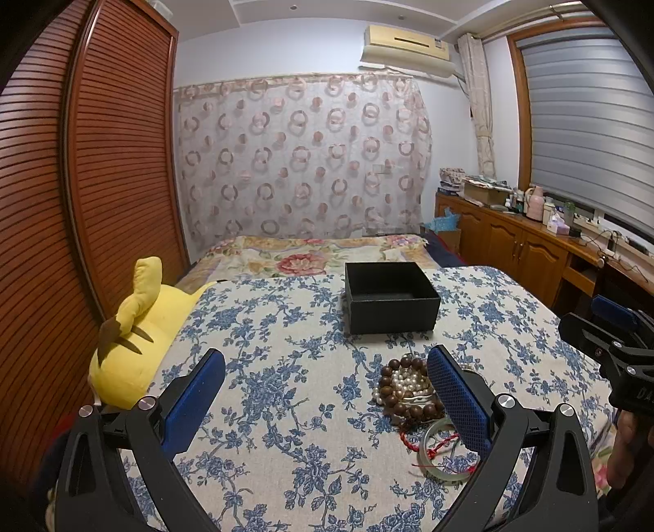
So which is further, the point at x=489, y=374 or the point at x=430, y=409? Return JSON. -> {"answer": "point at x=489, y=374"}
Roughly how far is the point at x=395, y=171 from the point at x=489, y=374 in the actual scene, in cm? Return JSON. -> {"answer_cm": 216.0}
Guess how far the point at x=536, y=285 is from the lens. [cm] Return JSON. -> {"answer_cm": 113.2}
